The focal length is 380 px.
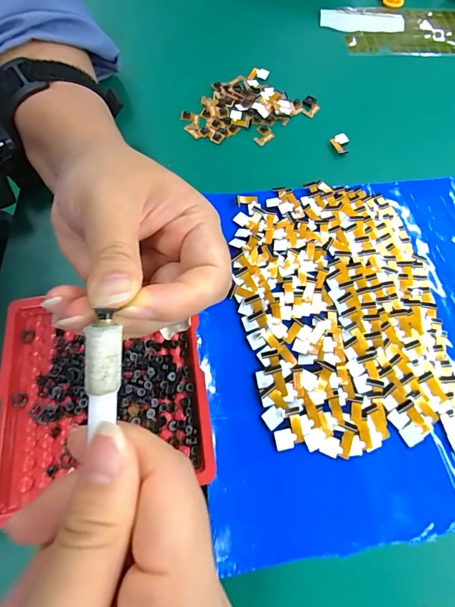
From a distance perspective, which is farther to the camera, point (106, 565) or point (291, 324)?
point (291, 324)

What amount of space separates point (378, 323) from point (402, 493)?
0.265 feet

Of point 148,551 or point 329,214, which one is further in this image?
point 329,214

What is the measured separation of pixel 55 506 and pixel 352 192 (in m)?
0.229

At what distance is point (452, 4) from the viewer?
331 mm

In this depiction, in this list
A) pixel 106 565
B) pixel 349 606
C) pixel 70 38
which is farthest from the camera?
pixel 70 38

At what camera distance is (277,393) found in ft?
0.707

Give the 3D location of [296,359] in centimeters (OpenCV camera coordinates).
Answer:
(3.9, 2.6, 22.1)

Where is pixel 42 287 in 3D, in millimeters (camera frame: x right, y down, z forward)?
(-104, -14, 227)

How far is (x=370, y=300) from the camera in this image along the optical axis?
0.231 meters

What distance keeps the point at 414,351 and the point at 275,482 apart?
10.1cm

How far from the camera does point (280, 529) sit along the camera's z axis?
0.661 feet

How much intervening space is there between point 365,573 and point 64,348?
175 mm

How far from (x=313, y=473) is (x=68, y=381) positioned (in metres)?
0.130

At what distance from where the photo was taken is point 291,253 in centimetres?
23.8

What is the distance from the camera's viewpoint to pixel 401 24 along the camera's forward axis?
12.28 inches

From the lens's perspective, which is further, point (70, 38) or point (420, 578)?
point (70, 38)

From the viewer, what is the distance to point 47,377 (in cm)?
21.4

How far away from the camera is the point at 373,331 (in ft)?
0.741

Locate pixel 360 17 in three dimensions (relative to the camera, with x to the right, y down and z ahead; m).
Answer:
(0.132, -0.280, 0.314)

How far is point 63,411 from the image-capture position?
211 millimetres

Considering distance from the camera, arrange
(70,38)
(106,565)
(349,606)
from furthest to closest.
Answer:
(70,38), (349,606), (106,565)

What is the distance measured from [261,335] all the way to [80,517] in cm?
12.7
